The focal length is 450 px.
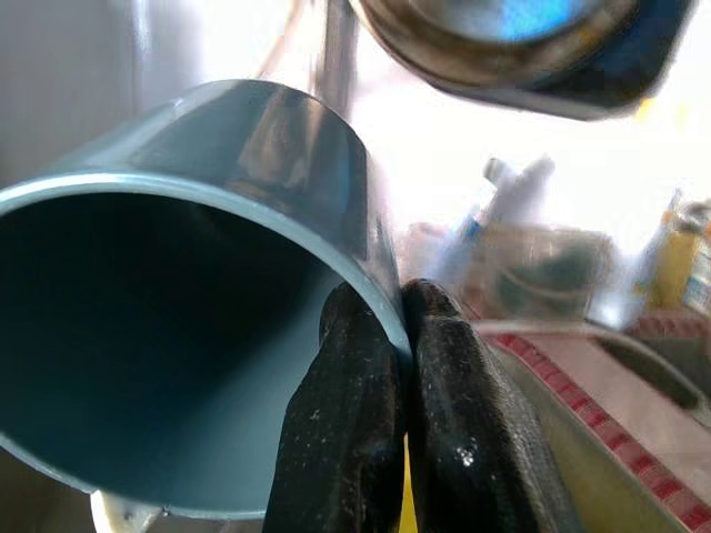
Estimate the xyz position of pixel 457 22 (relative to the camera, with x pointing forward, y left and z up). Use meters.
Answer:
(0.375, -0.080, 0.204)

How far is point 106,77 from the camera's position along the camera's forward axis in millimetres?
395

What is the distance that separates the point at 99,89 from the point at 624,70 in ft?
1.623

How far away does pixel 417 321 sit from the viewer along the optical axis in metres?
0.077

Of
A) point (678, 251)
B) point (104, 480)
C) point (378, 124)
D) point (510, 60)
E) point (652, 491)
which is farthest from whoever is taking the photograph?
point (678, 251)

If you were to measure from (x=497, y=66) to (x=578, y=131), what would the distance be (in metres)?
0.158

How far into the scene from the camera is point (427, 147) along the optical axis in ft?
1.539

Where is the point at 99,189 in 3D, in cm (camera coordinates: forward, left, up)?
(6.0, 3.6, 1.0)

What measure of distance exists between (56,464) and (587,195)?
516mm

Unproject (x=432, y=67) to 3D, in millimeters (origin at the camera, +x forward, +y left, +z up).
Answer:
(406, -65, 180)

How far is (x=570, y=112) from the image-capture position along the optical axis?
474mm

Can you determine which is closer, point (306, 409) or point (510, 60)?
point (306, 409)

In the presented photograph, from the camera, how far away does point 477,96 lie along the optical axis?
45.2cm

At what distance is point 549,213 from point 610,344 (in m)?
0.160

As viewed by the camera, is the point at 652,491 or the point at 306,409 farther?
the point at 652,491

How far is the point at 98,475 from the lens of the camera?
9.0cm

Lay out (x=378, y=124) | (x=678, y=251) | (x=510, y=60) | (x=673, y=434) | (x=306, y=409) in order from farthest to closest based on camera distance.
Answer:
(x=678, y=251)
(x=378, y=124)
(x=510, y=60)
(x=673, y=434)
(x=306, y=409)

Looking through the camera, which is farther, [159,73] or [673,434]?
[159,73]

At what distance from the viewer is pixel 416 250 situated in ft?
1.496

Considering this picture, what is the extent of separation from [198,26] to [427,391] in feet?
1.422

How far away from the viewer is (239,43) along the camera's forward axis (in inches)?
15.97

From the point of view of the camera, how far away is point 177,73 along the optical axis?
1.327 ft

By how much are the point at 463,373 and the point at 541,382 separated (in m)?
0.358
